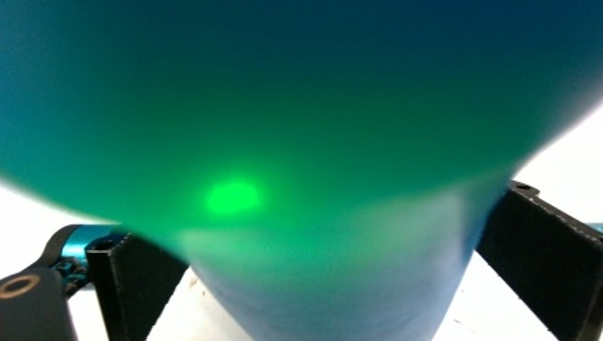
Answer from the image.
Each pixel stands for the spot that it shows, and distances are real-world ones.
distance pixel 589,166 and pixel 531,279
15.2 centimeters

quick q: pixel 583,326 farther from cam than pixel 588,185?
No

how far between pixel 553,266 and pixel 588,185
14.4 centimeters

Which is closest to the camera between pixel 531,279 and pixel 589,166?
Pixel 531,279

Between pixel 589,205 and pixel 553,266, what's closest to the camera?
Pixel 553,266

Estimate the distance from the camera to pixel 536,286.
7.2 centimeters

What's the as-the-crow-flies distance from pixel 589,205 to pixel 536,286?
13.3 centimeters

